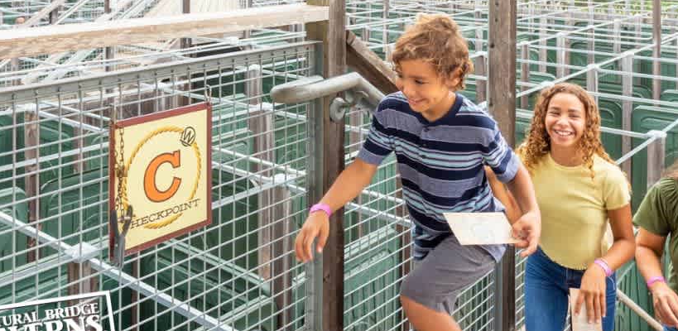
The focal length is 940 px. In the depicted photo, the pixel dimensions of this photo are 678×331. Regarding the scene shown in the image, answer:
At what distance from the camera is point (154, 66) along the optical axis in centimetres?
207

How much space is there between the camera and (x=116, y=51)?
913 centimetres

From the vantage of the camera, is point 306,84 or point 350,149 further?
point 350,149

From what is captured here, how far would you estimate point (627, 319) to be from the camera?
15.4 feet

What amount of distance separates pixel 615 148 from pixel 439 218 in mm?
5696

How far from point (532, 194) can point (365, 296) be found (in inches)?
90.9

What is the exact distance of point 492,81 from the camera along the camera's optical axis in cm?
298

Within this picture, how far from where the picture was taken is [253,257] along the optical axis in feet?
18.4

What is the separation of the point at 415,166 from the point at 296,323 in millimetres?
856

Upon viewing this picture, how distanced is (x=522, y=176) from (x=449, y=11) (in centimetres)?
1276

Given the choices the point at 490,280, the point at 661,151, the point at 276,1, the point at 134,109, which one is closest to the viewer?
the point at 490,280

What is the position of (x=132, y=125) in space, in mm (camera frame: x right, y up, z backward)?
(-443, 86, -2030)

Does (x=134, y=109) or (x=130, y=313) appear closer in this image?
(x=130, y=313)

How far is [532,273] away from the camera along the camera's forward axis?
2750mm

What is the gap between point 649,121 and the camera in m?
6.88

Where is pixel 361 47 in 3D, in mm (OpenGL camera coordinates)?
(66, 346, -2764)

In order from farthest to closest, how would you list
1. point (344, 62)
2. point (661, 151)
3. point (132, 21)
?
point (661, 151) → point (344, 62) → point (132, 21)

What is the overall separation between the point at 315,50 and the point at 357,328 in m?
1.93

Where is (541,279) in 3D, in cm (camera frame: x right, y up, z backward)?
(59, -33, -273)

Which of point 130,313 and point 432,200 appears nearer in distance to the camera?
point 432,200

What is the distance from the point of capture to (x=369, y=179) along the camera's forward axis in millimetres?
2424

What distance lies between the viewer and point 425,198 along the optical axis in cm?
234

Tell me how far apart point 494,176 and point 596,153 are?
0.40 m
